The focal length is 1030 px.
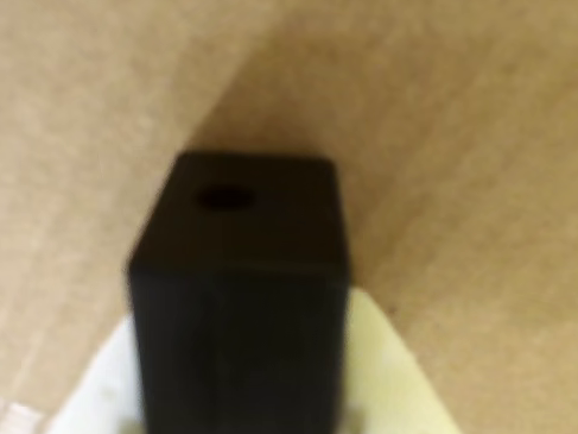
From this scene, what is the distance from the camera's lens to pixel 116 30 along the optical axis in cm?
7.3

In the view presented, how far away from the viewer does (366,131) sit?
77 mm

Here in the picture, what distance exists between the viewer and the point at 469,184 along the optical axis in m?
0.08

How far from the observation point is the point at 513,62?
0.07 m

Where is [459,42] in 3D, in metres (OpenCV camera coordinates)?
(0.012, -0.013, 0.073)

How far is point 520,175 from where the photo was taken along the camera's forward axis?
0.08 m

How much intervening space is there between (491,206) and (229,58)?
24 mm

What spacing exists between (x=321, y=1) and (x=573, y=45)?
19 millimetres

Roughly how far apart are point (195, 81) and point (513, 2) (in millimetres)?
24

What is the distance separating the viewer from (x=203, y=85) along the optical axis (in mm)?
75

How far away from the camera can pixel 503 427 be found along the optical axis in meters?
0.10

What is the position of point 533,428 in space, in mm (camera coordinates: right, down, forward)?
(23, 20, 97)

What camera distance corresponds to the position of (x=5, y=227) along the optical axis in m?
0.08

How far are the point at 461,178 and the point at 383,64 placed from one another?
12mm

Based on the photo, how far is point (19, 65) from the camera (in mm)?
75

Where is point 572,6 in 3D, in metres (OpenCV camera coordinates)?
(0.020, -0.015, 0.071)
